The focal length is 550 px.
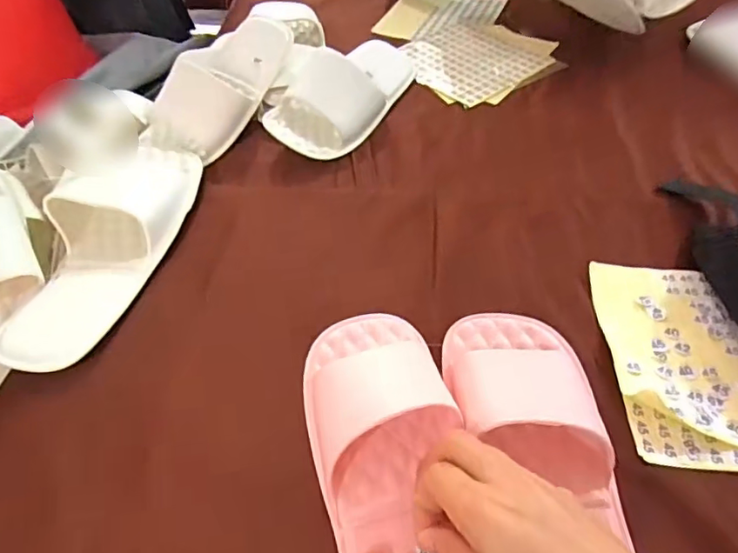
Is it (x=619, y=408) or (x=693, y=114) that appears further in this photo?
(x=693, y=114)

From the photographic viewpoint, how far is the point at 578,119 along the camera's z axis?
0.61 m

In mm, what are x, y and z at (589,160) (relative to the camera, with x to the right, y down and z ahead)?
(228, -120, 565)

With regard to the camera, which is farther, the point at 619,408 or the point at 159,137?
the point at 159,137

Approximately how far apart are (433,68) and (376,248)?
324 mm

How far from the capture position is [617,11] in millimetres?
642

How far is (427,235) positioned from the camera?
507 millimetres

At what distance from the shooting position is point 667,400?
15.10 inches

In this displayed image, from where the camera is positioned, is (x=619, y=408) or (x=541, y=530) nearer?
(x=541, y=530)

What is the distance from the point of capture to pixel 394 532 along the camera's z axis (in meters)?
0.33

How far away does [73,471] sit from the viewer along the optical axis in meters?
0.38

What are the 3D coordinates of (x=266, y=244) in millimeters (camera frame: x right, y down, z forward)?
(-97, -30, 512)

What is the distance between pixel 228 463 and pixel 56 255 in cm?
29.0

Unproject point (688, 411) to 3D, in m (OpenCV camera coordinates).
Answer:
(0.218, 0.092, 0.377)

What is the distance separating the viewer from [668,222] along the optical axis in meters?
0.50

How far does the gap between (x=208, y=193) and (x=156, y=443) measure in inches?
10.42

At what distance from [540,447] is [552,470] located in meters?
0.02

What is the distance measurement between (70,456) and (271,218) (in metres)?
0.26

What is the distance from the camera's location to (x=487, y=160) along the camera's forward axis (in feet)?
1.88

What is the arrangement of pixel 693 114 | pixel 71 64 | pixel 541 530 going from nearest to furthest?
1. pixel 541 530
2. pixel 693 114
3. pixel 71 64

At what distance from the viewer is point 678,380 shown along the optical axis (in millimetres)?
394

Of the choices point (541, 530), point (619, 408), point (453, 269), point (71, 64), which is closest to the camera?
point (541, 530)

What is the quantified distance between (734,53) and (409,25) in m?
0.41
